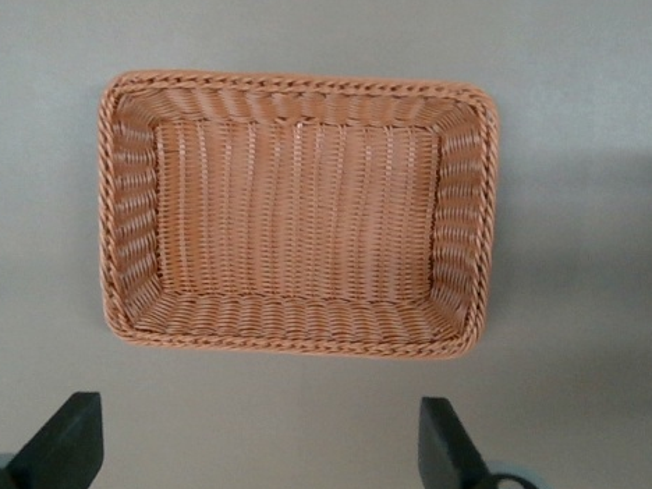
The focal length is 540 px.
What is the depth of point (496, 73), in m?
0.516
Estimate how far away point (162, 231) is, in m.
0.537
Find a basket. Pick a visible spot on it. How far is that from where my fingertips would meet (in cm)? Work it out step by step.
Where the fingertips would meet: at (261, 426), depth ≈ 16.4 cm
Basket: at (286, 212), depth ≈ 53.5 cm
Ahead = object depth - fingertip depth = 53.5 - 16.4 = 37.1 cm
Right of the fingertips ≈ 0.1 cm
Down from the fingertips ≈ -7.2 cm
Total distance = sqrt(ahead^2 + right^2 + down^2) = sqrt(37.1^2 + 0.1^2 + (-7.2)^2) = 37.8 cm
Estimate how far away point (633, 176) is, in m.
0.528
